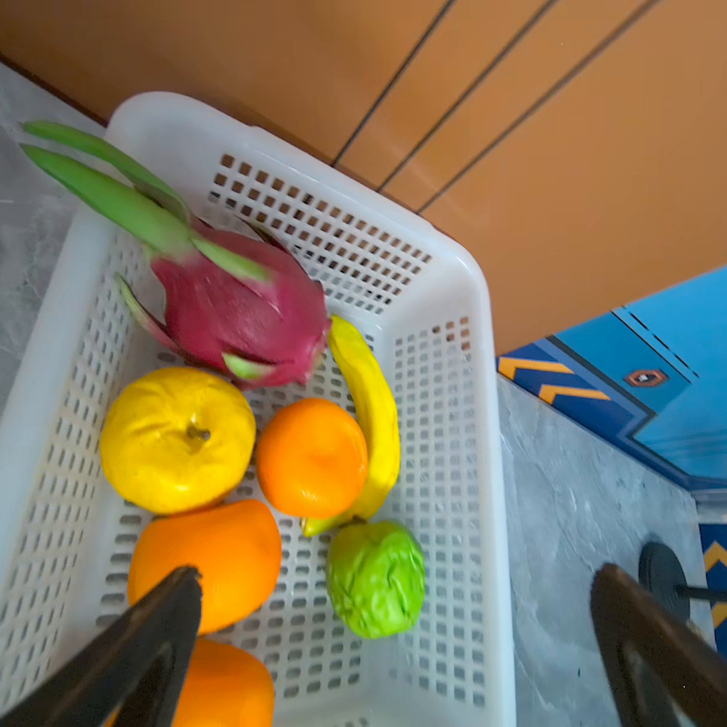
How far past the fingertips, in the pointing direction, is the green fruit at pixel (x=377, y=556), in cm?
11.4
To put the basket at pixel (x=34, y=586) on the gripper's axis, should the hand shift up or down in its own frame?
down
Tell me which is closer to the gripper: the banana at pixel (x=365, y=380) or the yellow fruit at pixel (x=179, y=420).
yellow fruit
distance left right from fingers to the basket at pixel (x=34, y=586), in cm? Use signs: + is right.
-15.3
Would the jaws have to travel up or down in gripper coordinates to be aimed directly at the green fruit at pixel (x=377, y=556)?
down
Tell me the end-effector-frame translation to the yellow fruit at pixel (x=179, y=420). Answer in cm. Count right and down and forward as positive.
(-11.3, 3.4, 11.1)
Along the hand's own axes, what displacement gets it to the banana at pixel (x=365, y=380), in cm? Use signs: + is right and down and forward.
(-2.7, 7.4, 22.0)
